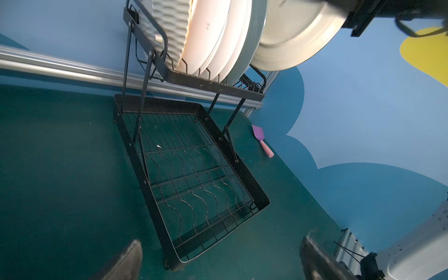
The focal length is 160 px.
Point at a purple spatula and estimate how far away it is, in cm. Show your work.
Position in the image: (259, 133)
Edges: (255, 125), (270, 157)
Span in the image = sqrt((270 - 255)**2 + (157 - 125)**2) = 35 px
Real span ~ 17.3 cm
Distance from the camera = focal length * real span / span in the image = 160 * 17.3 / 35 = 79.1 cm
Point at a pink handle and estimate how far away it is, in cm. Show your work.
Position in the image: (266, 149)
Edges: (260, 140), (272, 157)
Span in the image = sqrt((272 - 260)**2 + (157 - 140)**2) = 21 px
Real span ~ 8.9 cm
Distance from the camera = focal length * real span / span in the image = 160 * 8.9 / 21 = 67.8 cm
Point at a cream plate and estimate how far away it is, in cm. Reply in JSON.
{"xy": [304, 23], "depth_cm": 25.5}
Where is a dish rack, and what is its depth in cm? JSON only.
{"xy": [203, 191], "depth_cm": 41.7}
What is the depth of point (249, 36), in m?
0.24
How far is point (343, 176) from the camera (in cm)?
64.0
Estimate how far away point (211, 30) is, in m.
0.21
